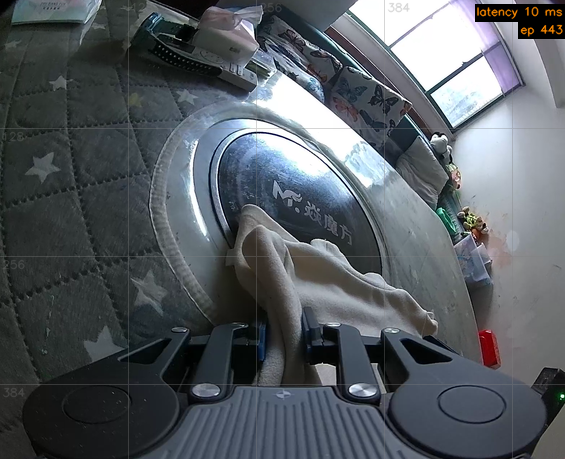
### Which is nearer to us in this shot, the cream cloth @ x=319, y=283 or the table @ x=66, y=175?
I'd say the table.

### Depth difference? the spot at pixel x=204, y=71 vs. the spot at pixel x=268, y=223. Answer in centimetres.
By about 6.9 cm.

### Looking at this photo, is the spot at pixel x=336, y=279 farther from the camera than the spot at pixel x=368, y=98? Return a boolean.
false

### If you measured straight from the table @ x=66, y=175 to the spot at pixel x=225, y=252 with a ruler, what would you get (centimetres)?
~12.1 cm

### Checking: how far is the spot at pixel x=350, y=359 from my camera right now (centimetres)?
The spot at pixel x=350, y=359 sits about 7.5 cm away.

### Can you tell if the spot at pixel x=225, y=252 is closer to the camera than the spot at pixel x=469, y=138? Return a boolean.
true

